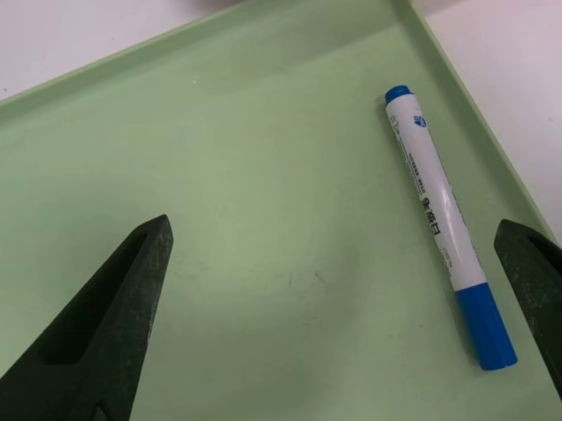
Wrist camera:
The physical length of the blue cap at 487,327 comes to roughly 4 centimetres.
For the blue cap at 487,327 versus the pale green tray at 71,166, the deeper object is the pale green tray.
